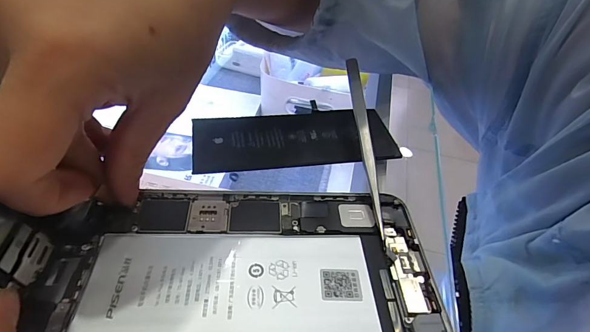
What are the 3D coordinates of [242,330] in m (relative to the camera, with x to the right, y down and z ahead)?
(-0.019, 0.059, 0.127)

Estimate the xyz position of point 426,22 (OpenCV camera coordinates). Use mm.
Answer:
(93, -102, 254)

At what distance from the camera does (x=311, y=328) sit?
0.425 feet

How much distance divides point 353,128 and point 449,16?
0.358 feet

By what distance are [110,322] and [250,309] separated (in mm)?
49

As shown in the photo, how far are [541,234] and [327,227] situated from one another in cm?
11.9

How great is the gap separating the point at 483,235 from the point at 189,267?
186 millimetres

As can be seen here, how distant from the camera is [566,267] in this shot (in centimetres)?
18.1

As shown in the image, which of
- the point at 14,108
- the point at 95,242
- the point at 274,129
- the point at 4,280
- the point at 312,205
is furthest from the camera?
the point at 274,129

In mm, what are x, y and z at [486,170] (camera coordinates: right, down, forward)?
(144, 4, 269)

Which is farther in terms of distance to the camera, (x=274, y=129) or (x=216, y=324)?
(x=274, y=129)

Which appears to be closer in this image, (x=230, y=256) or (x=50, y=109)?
(x=50, y=109)

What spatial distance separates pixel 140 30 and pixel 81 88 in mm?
25

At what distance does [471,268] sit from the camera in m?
0.201

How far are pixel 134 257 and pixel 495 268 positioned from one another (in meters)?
0.178

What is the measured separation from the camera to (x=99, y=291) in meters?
0.133

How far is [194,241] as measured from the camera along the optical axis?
0.500 feet

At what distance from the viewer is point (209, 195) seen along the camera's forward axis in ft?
0.560

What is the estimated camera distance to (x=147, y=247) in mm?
148

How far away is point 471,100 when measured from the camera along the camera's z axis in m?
0.266

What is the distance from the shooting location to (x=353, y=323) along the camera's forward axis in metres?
0.132

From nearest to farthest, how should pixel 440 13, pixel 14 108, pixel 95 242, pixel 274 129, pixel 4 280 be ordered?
pixel 14 108 < pixel 4 280 < pixel 95 242 < pixel 274 129 < pixel 440 13

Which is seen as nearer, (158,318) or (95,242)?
(158,318)
